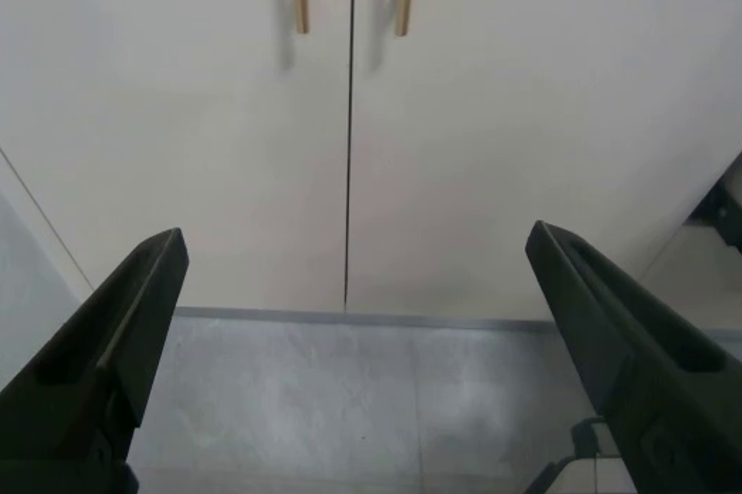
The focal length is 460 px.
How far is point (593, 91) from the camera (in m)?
0.444
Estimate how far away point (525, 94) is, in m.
0.450
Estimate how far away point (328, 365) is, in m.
0.839
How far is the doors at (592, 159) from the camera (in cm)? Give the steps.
Actual span ≈ 41.6 cm
Endpoints: (352, 159), (732, 159)
Apparent span = 732 - 352 = 380 px
Distance from the camera = focal length * actual span / apparent span = 460 * 41.6 / 380 = 50.4 cm
